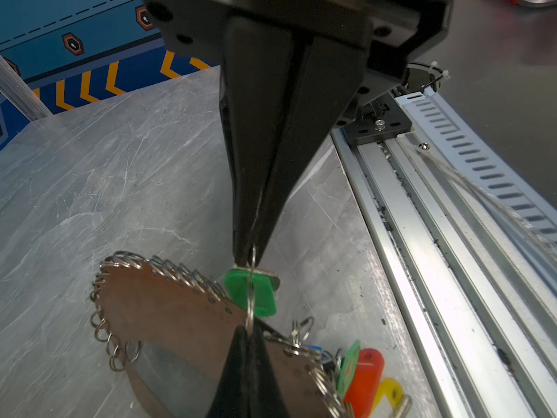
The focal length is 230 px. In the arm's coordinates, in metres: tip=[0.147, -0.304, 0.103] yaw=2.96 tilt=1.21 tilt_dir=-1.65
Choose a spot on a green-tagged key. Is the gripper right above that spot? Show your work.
Green-tagged key: pixel (267, 283)
Spot straight below the gripper: (280, 376)
Offset right in the picture ≈ 0.011 m (measured parallel to the ground, though from here the point appears left of the landing spot)
Offset up in the picture ≈ 0.017 m
Picture right, in the arm's axes = (cos(yaw), sin(yaw)) = (cos(2.96), sin(2.96)) = (-0.984, 0.181)
Picture up, in the arm's axes = (-sin(yaw), cos(yaw)) = (-0.181, -0.984)
Move = offset right · picture right + offset up · picture up = 0.011 · (-0.984, 0.181) + 0.017 · (-0.181, -0.984) = (-0.014, -0.015) m
Goal = tip + move = (0.147, -0.304) + (-0.014, -0.015) = (0.133, -0.319) m
Length of the move = √((-0.014)² + (-0.015)²) = 0.021 m
Lined up (within 0.02 m)? 0.021 ≥ 0.02, so no
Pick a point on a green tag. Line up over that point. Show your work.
Green tag: pixel (348, 368)
Spot straight below the gripper: (280, 376)
Offset right in the picture ≈ 0.044 m
Offset up in the picture ≈ 0.000 m
Picture right, in the arm's axes = (cos(yaw), sin(yaw)) = (cos(2.96), sin(2.96)) = (-0.984, 0.181)
Picture up, in the arm's axes = (-sin(yaw), cos(yaw)) = (-0.181, -0.984)
Move = offset right · picture right + offset up · picture up = 0.044 · (-0.984, 0.181) + 0.000 · (-0.181, -0.984) = (-0.043, 0.008) m
Goal = tip + move = (0.147, -0.304) + (-0.043, 0.008) = (0.104, -0.296) m
Length of the move = √((-0.043)² + 0.008²) = 0.044 m
Lined up before the move (within 0.02 m)? 0.044 ≥ 0.02, so no
